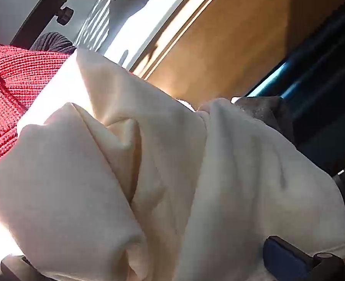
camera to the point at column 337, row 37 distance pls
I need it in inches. 24.9 in
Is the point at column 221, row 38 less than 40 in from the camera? yep
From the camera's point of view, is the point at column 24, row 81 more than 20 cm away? yep
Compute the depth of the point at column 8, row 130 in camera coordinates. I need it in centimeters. 22.7 cm
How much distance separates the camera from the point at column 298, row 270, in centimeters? 9.4 cm
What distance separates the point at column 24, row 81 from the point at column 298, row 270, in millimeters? 319 mm
